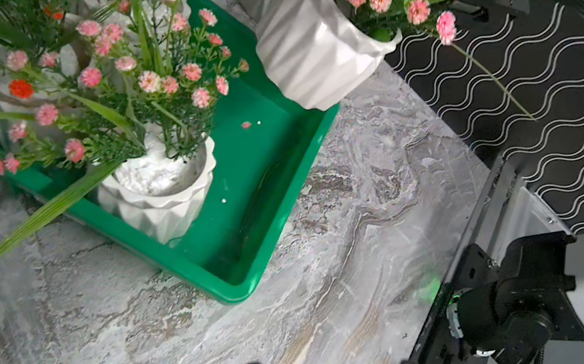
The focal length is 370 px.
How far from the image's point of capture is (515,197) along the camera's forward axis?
0.57m

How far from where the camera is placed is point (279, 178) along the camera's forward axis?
0.40 m

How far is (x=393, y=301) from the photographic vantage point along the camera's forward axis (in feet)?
1.31

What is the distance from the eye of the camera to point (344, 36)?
0.782 ft

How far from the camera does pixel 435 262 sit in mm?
447

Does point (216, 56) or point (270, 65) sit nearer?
point (216, 56)

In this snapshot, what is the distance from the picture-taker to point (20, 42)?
24.0 cm

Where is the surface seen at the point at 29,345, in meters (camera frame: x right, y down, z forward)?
(-0.177, 0.105, 0.277)

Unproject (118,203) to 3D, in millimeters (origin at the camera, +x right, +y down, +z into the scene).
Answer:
(-117, 14, 271)

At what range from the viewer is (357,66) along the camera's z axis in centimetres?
25.7

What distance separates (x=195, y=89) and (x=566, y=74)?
1.678ft

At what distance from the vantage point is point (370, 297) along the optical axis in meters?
0.39

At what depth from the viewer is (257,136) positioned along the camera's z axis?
428 millimetres

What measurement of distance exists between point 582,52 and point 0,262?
0.65 meters

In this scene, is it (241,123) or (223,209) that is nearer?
(223,209)

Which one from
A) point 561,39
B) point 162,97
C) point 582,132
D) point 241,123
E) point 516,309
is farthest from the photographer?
point 582,132

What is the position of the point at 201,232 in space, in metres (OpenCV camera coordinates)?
(-0.081, 0.044, 0.354)

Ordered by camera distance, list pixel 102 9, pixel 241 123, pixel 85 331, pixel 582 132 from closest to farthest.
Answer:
pixel 102 9
pixel 85 331
pixel 241 123
pixel 582 132

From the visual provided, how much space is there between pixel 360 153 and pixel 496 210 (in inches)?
9.57

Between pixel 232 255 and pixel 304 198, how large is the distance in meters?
0.10

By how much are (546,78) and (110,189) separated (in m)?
0.56

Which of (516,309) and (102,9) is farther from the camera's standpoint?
(516,309)

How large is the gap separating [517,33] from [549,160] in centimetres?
20.1
